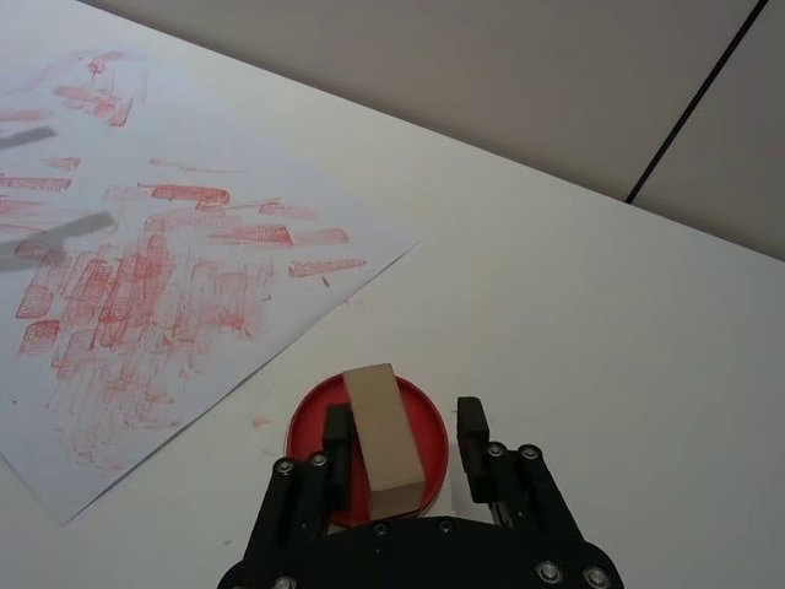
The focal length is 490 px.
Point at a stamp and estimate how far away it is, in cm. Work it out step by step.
Location: (380, 431)
Endpoints: (360, 445), (412, 434)
Span in pixels = √((412 − 360)² + (445 − 434)²) = 53 px
Real span ≈ 1.8 cm
Distance from the camera = focal length × real span / span in pixels = 490 × 1.8 / 53 = 16.6 cm
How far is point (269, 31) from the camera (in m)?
0.382
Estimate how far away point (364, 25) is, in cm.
34.8
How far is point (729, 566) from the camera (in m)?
0.200
